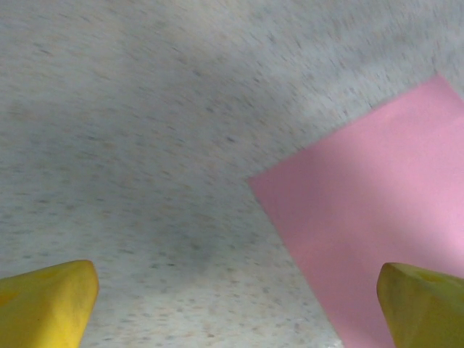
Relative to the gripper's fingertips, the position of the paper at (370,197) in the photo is higher.
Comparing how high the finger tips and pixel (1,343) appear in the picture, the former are higher.
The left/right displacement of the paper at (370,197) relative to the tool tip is 4 in right.
